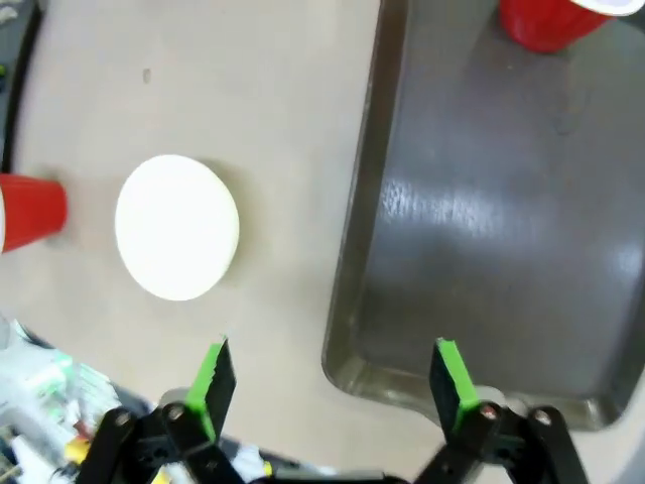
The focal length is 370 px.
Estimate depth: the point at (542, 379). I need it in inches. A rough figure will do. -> I'd say 10 in.
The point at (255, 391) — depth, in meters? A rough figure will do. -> Maybe 0.33 m.
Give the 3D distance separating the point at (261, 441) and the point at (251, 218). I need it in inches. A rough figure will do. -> Close to 9 in.
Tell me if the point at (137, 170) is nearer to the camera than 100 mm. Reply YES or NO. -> NO
